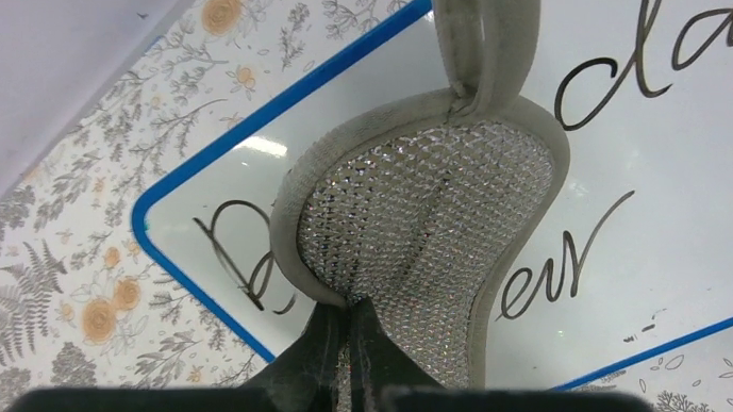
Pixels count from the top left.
Q1. Should the end effector go left or right so it's aligned with the script @ (572,269)?
1. left
2. right
A1. 2. right

Q2. In which direction and by how much should the end effector translate sideways to align with the whiteboard @ (627,171)?
1. 11 centimetres to the left
2. 11 centimetres to the right
A2. 2. 11 centimetres to the right

Q3. Along the gripper's forward direction, how far do the fingertips have left to the script @ (572,269)?
1. 3 centimetres
2. 4 centimetres
3. 6 centimetres
A3. 2. 4 centimetres

